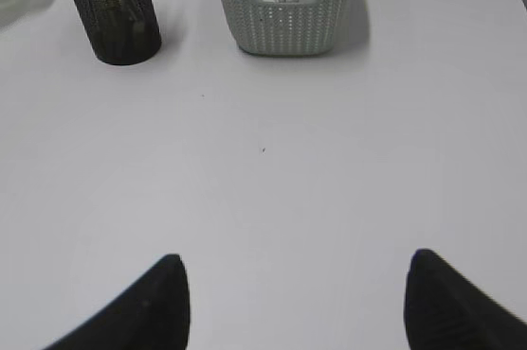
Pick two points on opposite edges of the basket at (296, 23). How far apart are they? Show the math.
Actual size ≈ 12.6 cm
Edges: (227, 18), (342, 18)
Apparent size = 342 - 227 = 115 px
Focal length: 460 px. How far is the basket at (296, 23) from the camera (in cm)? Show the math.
Depth = focal length · actual size / apparent size = 460 · 12.6 / 115 = 50.4 cm
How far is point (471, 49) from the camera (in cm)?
55.5
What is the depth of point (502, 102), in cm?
50.0
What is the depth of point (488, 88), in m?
0.51
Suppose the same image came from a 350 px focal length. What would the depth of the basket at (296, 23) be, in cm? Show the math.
Depth = focal length · actual size / apparent size = 350 · 12.6 / 115 = 38.3 cm
